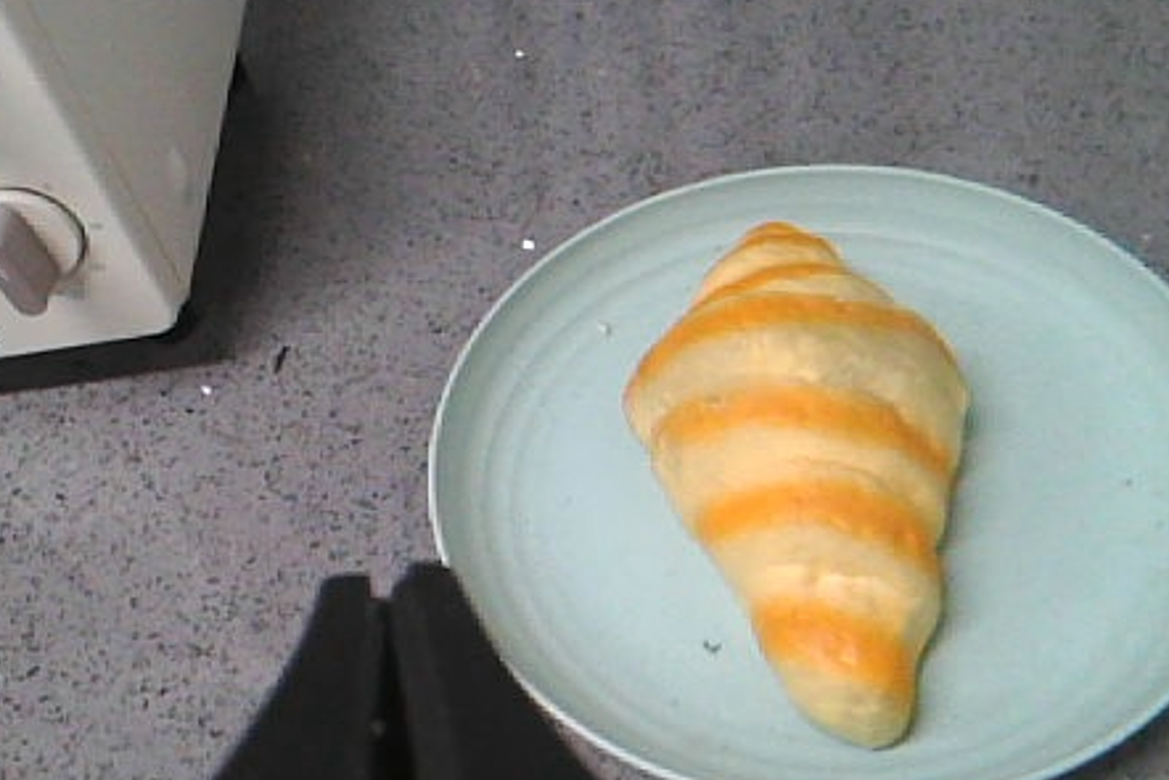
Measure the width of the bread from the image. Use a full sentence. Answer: The breadth of the bread is about 0.079 m.
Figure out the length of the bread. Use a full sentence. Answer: In the real world, the longest dimension of the bread is about 0.114 m.
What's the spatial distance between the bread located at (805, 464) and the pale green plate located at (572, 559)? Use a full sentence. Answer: The distance separating the bread and the pale green plate is roughly 0.073 m.
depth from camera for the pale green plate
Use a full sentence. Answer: Relative to the camera, the pale green plate sits at a depth of 0.353 m.
